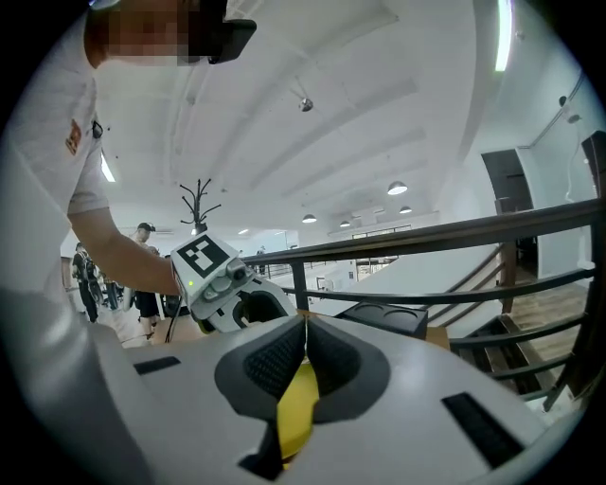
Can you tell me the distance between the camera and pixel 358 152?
13.914 feet

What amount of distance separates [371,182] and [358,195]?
1.05 metres

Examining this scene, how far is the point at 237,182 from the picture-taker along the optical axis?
5119 mm

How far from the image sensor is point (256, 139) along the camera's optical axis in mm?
3372

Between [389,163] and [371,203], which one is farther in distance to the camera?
[371,203]

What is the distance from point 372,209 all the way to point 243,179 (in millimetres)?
6794

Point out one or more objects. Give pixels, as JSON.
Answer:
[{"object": "yellow box", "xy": [297, 419]}]

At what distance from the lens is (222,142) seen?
3076mm

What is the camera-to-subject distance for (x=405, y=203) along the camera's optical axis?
22.525ft

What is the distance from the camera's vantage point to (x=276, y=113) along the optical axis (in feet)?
8.72

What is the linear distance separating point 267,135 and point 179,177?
332.9 cm

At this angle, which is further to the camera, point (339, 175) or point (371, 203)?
point (371, 203)

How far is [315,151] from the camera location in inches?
164.91

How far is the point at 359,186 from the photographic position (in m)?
6.20

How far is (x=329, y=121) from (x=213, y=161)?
3.60 meters

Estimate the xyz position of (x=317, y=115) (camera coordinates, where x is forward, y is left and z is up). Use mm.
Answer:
(2833, -318, 3189)

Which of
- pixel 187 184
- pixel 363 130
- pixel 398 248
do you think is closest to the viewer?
pixel 398 248

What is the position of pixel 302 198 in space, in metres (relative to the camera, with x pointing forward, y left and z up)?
(7.186, 0.118, 2.342)
